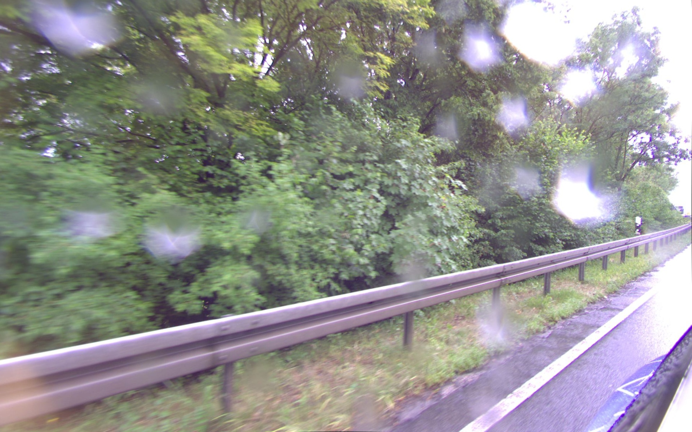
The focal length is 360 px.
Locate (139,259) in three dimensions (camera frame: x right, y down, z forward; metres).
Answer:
(-2.14, 0.48, 3.79)

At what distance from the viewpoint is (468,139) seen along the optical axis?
30.3ft

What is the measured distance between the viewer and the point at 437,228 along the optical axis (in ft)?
18.8

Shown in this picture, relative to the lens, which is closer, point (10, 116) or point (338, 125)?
point (338, 125)

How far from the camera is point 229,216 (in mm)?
3450

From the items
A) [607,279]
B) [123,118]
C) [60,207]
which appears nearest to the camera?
[60,207]

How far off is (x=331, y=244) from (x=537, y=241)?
8276 millimetres

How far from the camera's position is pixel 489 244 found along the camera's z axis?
8652 mm

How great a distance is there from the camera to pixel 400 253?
193 inches

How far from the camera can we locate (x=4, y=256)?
321 cm

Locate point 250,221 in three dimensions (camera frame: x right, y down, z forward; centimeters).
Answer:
(-93, 10, 366)

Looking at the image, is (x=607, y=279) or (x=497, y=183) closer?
(x=607, y=279)

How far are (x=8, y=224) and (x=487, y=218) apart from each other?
30.1 ft

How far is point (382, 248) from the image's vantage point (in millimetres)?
5038

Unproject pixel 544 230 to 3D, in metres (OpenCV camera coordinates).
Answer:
(5.22, 0.47, 9.18)

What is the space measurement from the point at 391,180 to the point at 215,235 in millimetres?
3429

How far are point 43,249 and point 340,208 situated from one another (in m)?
2.95

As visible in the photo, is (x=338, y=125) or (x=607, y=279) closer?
(x=338, y=125)

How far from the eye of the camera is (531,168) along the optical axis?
9.73 m

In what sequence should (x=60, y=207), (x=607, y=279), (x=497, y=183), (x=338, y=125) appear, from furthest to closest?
(x=497, y=183), (x=607, y=279), (x=338, y=125), (x=60, y=207)

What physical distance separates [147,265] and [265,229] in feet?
4.17

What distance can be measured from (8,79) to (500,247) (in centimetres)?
943

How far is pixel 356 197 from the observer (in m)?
5.30
